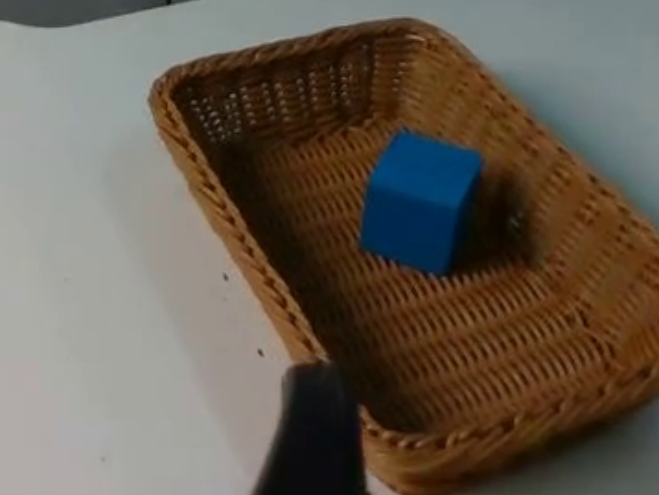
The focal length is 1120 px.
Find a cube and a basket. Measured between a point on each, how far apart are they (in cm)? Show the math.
Cube: pixel (420, 201), depth ≈ 58.2 cm
Basket: pixel (599, 345), depth ≈ 57.0 cm
Difference across the image ≈ 11.2 cm
Depth difference = 58.2 - 57.0 = 1.2 cm
Straight-line distance = √(difference across the image² + depth difference²) = √(11.2² + 1.2²) = 11.3 cm
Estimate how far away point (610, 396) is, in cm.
48.3
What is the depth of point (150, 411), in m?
0.550
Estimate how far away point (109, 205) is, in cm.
66.6
